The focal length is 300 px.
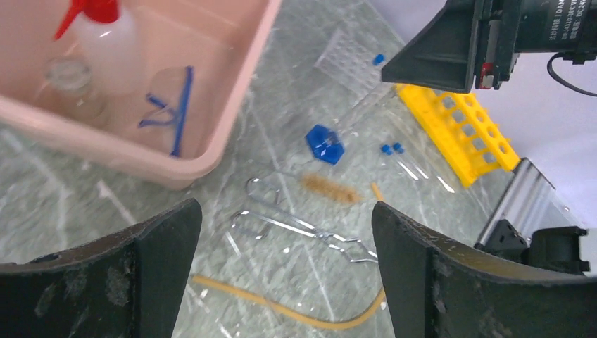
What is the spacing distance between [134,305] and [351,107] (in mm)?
480

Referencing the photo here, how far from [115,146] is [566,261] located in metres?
0.529

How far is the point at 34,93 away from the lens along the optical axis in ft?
0.951

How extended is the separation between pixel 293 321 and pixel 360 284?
0.353 ft

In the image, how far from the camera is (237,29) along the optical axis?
413mm

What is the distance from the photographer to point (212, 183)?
0.393m

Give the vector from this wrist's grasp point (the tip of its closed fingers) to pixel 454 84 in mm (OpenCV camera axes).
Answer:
(130, -86, 89)

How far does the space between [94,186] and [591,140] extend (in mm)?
811

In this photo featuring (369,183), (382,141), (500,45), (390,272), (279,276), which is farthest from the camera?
(382,141)

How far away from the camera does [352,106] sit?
527 millimetres

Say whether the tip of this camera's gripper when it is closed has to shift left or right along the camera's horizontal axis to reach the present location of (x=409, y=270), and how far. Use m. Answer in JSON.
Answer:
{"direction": "right", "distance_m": 0.043}

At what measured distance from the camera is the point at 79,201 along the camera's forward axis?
1.091 ft

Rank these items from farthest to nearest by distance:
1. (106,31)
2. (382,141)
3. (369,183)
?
(382,141) → (369,183) → (106,31)

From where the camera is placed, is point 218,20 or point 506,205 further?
point 506,205

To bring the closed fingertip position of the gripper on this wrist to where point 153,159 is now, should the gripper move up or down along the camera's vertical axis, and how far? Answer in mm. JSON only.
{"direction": "up", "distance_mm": 26}

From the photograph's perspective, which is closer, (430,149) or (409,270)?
(409,270)

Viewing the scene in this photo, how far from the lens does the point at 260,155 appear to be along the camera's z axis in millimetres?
430

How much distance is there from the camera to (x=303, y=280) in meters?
0.393

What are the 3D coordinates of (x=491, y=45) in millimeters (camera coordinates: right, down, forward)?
(135, -88, 210)

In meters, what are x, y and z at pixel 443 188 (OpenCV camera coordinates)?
(0.260, 0.031, 0.538)

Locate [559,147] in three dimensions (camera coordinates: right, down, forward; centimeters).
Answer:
(52.6, -4.7, 60.3)

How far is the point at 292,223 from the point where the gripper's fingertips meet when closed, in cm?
27.0

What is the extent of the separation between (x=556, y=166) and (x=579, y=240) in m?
0.313

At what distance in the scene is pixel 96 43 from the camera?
29.5 centimetres

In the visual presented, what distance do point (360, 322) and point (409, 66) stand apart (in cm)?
32.4

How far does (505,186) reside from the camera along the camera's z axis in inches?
23.82
